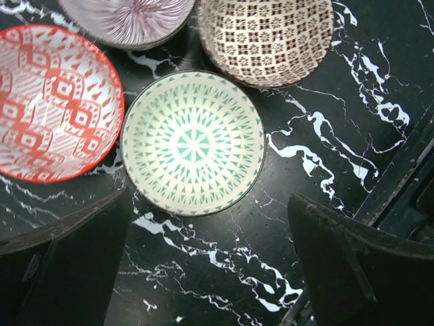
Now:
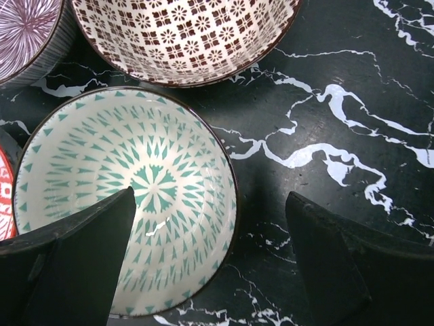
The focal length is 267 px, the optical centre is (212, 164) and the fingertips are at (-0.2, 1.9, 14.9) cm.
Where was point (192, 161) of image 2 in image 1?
[227, 133]
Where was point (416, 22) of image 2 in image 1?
[369, 91]
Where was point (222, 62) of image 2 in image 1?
[262, 77]
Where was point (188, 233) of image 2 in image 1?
[212, 180]
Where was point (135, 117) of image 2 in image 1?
[205, 94]
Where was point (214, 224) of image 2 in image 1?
[232, 181]
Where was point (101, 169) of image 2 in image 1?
[163, 122]
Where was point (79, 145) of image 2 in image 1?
[162, 101]
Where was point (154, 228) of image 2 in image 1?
[187, 172]
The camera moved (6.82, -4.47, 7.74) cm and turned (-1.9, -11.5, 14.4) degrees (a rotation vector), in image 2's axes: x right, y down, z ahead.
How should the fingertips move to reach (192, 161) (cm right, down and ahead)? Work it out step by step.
Match in image 1: (227, 133)
Lens distortion: small
With the camera's turn undone = (227, 133) rotated by (1.9, 11.5, -14.4) degrees = (272, 113)
Parallax in x = 272 - 192 = 80 px
Pixels from centre = 272 - 212 = 60 px
Depth = (focal length * move right - pixels from centre * move ahead) / parallax = (267 * 6.82 - 60 * 7.74) / 80 = (1820.94 - 464.4) / 80 = 1356.54 / 80 = 17.0 cm
Right of the camera = (x - centre x) * depth / focal length = (192 - 212) * 17.0 / 267 = -1.3 cm
Down from the camera = (y - centre y) * depth / focal length = (161 - 164) * 17.0 / 267 = -0.2 cm
Offset = (right, down, depth) - fingertips = (-1.3, -0.2, 17.0) - (-0.2, 1.9, 14.9) = (-1.1, -2.1, 2.1) cm
If I closed now, would that point be between the fingertips? no
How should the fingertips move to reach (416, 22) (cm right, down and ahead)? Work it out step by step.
Match in image 1: (369, 91)
Lens distortion: small
With the camera's turn undone = (369, 91) rotated by (1.9, 11.5, -14.4) degrees = (424, 19)
Parallax in x = 424 - 416 = 8 px, too small to triangulate
Estimated depth ~ 17.3 cm
Right of the camera ~ 13.4 cm
Down from the camera ~ -9.3 cm
Offset = (right, down, depth) - fingertips = (13.4, -9.3, 17.3) - (-0.2, 1.9, 14.9) = (13.6, -11.2, 2.4) cm
If I closed now, would that point be between the fingertips? no
